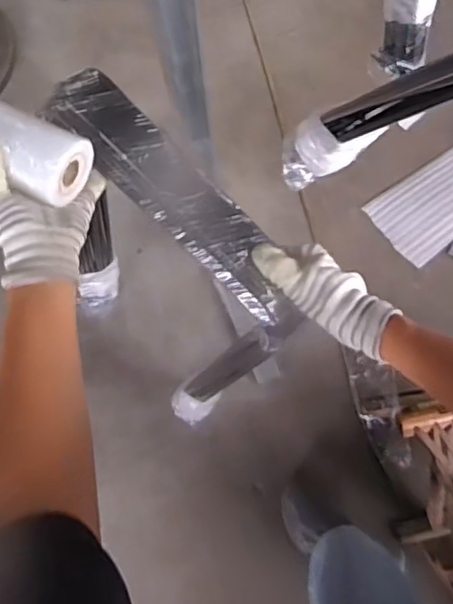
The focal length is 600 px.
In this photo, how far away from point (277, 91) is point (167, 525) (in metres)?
1.000

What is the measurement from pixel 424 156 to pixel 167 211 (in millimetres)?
1067

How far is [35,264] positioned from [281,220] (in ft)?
3.215

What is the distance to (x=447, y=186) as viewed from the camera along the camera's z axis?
1.394 m

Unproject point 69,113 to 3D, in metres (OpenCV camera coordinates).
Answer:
(-0.154, -0.184, 0.550)

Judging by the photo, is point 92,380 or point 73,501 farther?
point 92,380

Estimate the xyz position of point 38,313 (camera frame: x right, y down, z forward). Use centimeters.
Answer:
(-14.0, 0.5, 44.7)

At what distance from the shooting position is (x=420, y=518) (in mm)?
1302

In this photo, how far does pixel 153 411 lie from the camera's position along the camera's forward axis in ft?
4.399

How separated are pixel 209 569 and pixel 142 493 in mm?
188

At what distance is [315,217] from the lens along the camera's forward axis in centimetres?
138.2

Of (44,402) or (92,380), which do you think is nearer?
(44,402)

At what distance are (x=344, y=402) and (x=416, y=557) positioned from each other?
0.281 m

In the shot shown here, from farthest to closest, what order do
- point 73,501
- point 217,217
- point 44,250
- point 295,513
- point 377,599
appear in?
point 295,513 → point 377,599 → point 217,217 → point 44,250 → point 73,501

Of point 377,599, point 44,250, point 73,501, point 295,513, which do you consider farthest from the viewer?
point 295,513

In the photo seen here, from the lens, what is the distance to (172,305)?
1334 mm

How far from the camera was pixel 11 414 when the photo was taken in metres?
0.407

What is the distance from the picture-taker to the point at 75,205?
50.0cm

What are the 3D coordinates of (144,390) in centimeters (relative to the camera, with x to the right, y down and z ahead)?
(-18.0, 17.1, 134.0)

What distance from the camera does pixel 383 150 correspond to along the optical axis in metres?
1.410

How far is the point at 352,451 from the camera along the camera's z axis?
1.303m

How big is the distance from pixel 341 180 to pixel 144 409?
66.7 cm

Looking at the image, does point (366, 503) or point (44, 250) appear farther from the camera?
point (366, 503)
